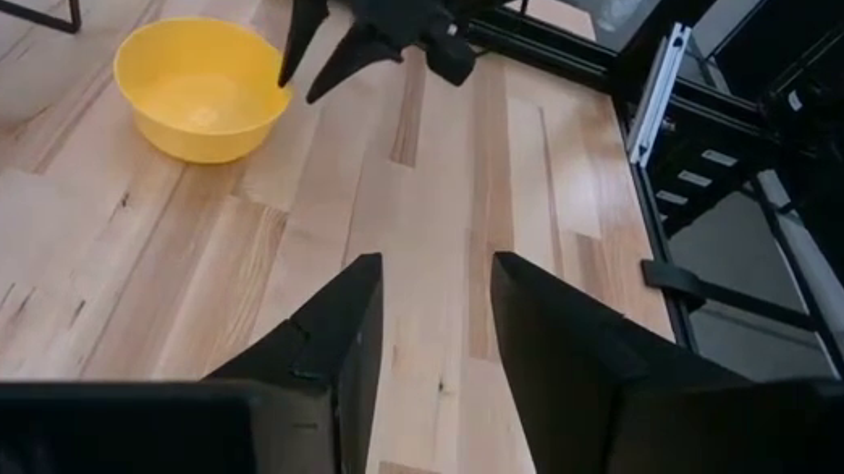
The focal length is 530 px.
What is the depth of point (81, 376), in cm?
26.7
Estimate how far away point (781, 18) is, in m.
2.621
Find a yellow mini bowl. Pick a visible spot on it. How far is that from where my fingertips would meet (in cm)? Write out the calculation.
Where the fingertips would meet: pixel (443, 279), depth ≈ 11.0 cm
Yellow mini bowl: pixel (194, 67), depth ≈ 40.0 cm
Forward = object depth - fingertip depth = 40.0 - 11.0 = 29.0 cm
Right of the fingertips ≈ -16.4 cm
Down from the fingertips ≈ -11.1 cm
Straight-line distance = sqrt(forward^2 + right^2 + down^2) = sqrt(29.0^2 + (-16.4)^2 + (-11.1)^2) = 35.1 cm
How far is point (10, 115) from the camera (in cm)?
34.6
